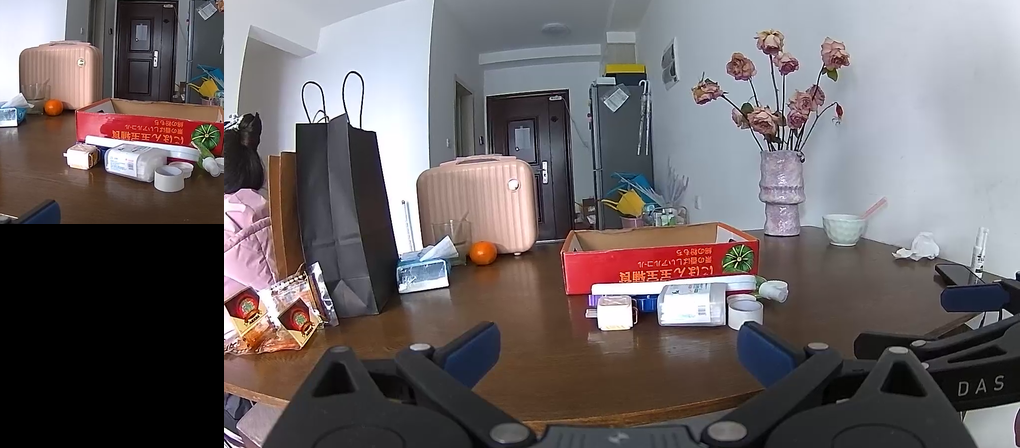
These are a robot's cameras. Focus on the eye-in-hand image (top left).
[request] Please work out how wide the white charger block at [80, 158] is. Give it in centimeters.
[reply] 6.0 centimeters
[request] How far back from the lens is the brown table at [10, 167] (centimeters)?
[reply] 44.5 centimeters
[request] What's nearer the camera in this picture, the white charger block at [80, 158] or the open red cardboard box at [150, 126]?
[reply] The white charger block
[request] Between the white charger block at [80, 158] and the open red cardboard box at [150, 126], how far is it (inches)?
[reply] 6.7 inches
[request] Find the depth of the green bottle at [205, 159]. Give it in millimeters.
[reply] 462 millimeters
